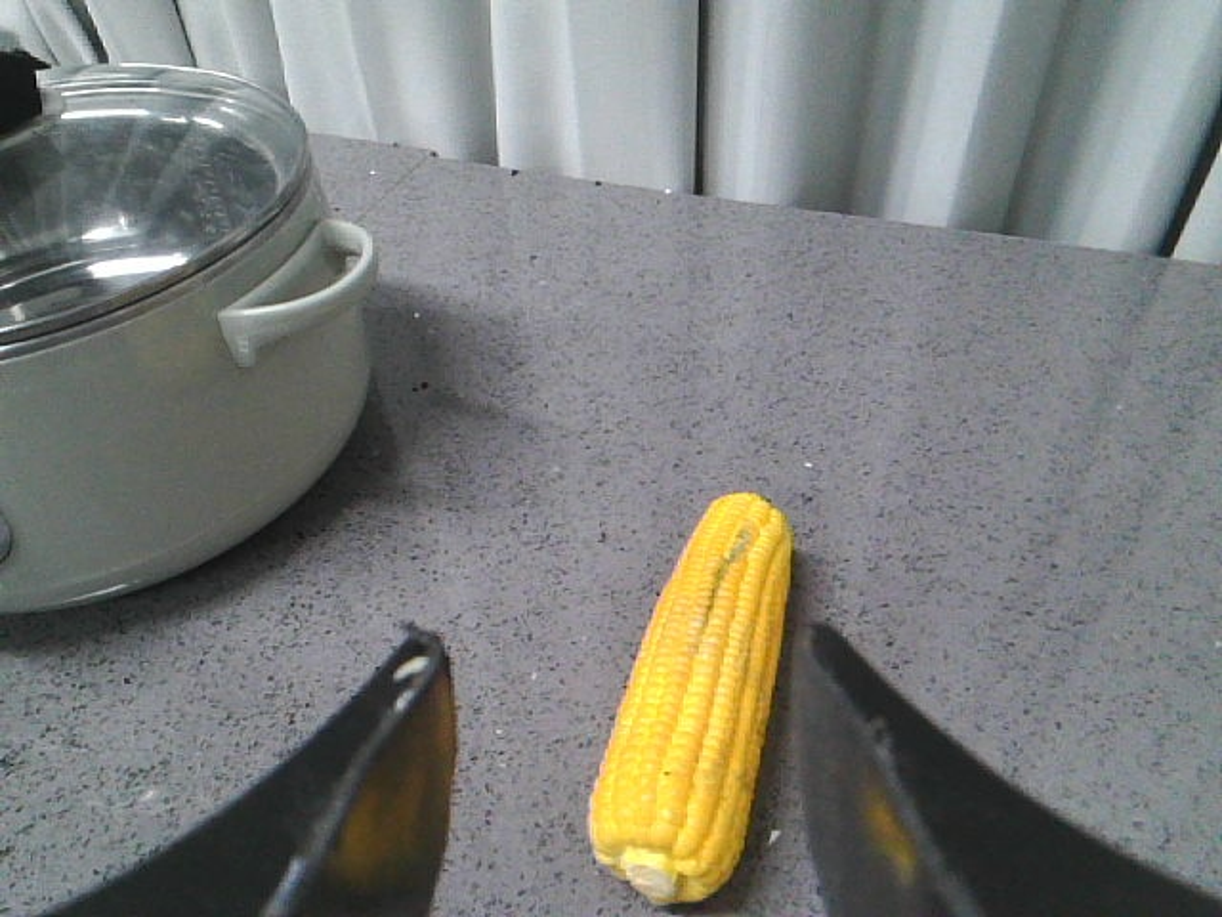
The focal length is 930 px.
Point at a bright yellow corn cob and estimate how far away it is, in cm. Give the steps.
Pixel: (680, 763)
Opposite edges: (629, 683), (768, 711)
Size in the image = √((768 - 629)² + (711 - 683)²) = 142 px
Real size ≈ 4.6 cm
Depth = focal length · real size / size in the image = 930 · 4.6 / 142 = 30.1 cm
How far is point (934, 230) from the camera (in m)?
0.606
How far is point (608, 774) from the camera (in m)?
0.288
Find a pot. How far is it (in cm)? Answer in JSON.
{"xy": [184, 354], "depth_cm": 33.0}
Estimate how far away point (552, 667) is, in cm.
36.4
